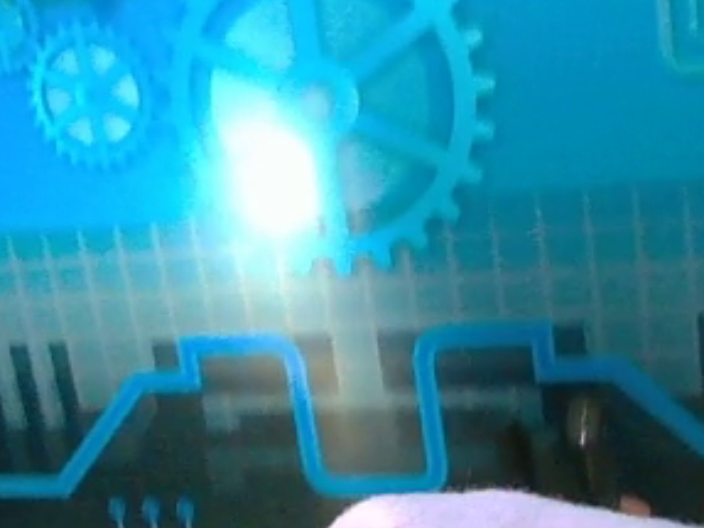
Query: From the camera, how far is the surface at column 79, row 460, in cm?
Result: 95.6 cm.
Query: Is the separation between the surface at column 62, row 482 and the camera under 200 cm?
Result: Yes.
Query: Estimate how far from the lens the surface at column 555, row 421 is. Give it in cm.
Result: 76.7 cm.
